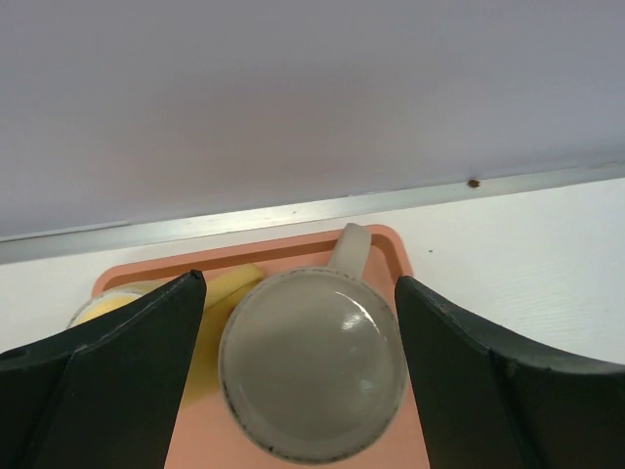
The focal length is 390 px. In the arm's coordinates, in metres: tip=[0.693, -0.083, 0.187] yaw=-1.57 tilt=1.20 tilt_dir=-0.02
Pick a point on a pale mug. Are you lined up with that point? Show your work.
Pale mug: at (312, 362)
Spot straight below the gripper: (296, 290)
Offset right in the picture ≈ 0.008 m
Offset up in the picture ≈ -0.029 m
Picture right, in the arm's axes = (cos(yaw), sin(yaw)) = (cos(-1.57), sin(-1.57)) = (0.001, -1.000)
Picture up, in the arm's axes = (-sin(yaw), cos(yaw)) = (1.000, 0.001)
Move = offset right × picture right + offset up × picture up = 0.008 × (0.001, -1.000) + (-0.029) × (1.000, 0.001) = (-0.029, -0.008) m
Target = tip + move = (0.693, -0.083) + (-0.029, -0.008) = (0.664, -0.091) m
Length of the move = √((-0.029)² + (-0.008)²) = 0.030 m
Lined up (within 0.02 m)? 0.030 ≥ 0.02, so no
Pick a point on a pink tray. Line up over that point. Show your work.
Pink tray: at (293, 248)
Spot straight below the gripper: (296, 290)
Offset right in the picture ≈ -0.001 m
Offset up in the picture ≈ 0.052 m
Picture right, in the arm's axes = (cos(yaw), sin(yaw)) = (cos(-1.57), sin(-1.57)) = (0.001, -1.000)
Picture up, in the arm's axes = (-sin(yaw), cos(yaw)) = (1.000, 0.001)
Move = offset right × picture right + offset up × picture up = -0.001 × (0.001, -1.000) + 0.052 × (1.000, 0.001) = (0.052, 0.001) m
Target = tip + move = (0.693, -0.083) + (0.052, 0.001) = (0.745, -0.082) m
Length of the move = √(0.052² + 0.001²) = 0.052 m
Already lined up (within 0.02 m)? 0.052 ≥ 0.02, so no
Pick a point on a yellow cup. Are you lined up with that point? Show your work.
Yellow cup: at (228, 293)
Spot straight below the gripper: (296, 290)
Offset right in the picture ≈ -0.041 m
Offset up in the picture ≈ 0.010 m
Picture right, in the arm's axes = (cos(yaw), sin(yaw)) = (cos(-1.57), sin(-1.57)) = (0.001, -1.000)
Picture up, in the arm's axes = (-sin(yaw), cos(yaw)) = (1.000, 0.001)
Move = offset right × picture right + offset up × picture up = -0.041 × (0.001, -1.000) + 0.010 × (1.000, 0.001) = (0.010, 0.041) m
Target = tip + move = (0.693, -0.083) + (0.010, 0.041) = (0.703, -0.042) m
Length of the move = √(0.010² + 0.041²) = 0.042 m
Lined up (within 0.02 m)? 0.042 ≥ 0.02, so no
